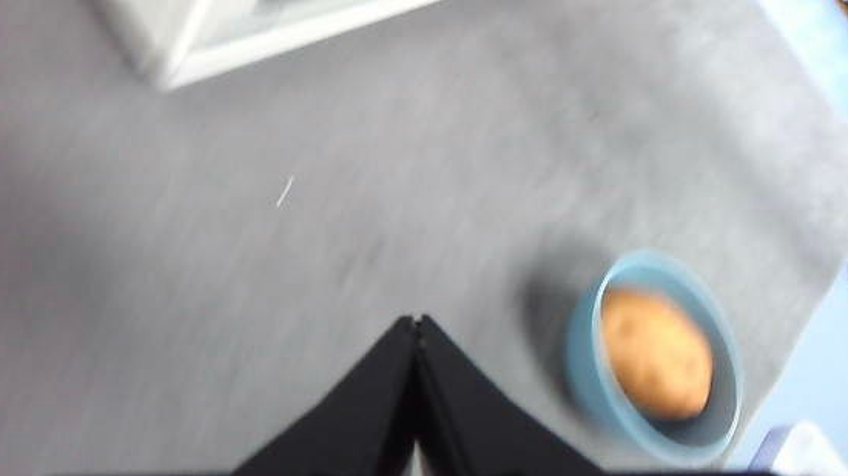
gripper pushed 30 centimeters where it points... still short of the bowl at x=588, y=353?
no
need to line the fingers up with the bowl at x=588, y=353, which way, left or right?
right
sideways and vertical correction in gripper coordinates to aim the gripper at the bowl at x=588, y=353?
right 9.8 centimeters; down 15.2 centimeters
